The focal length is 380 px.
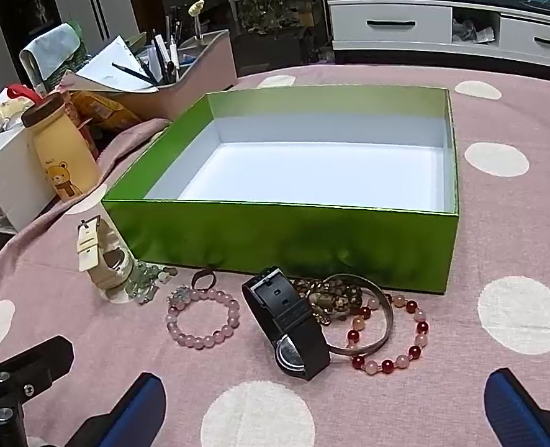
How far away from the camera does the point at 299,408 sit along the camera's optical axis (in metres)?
0.213

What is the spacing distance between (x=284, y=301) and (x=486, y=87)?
509mm

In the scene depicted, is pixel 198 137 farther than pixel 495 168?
Yes

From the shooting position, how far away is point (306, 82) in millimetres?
589

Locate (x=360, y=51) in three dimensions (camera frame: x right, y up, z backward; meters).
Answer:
(0.420, 0.915, -1.830)

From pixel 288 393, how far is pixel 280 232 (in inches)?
4.19

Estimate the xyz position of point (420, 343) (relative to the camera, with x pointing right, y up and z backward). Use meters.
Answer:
(0.093, -0.076, -0.224)

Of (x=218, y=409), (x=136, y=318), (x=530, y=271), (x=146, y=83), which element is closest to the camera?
(x=218, y=409)

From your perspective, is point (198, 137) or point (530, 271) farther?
point (198, 137)

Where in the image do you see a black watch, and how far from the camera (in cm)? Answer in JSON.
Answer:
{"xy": [285, 325], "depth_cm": 19.9}

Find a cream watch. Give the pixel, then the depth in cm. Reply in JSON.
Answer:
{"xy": [99, 250], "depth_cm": 30.2}

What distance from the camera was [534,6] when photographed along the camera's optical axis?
135.5cm

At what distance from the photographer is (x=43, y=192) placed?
19.26 inches

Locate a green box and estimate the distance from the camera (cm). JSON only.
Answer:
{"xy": [295, 241], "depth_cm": 26.2}

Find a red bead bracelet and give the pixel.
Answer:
(388, 337)

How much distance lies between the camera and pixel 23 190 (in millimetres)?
455

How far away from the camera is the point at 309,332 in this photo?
8.00 inches

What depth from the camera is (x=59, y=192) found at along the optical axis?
0.473 metres

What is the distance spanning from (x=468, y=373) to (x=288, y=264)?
0.488ft

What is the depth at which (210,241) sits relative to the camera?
29.3 cm

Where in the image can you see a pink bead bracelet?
(203, 318)

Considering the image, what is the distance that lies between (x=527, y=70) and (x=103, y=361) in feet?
6.897
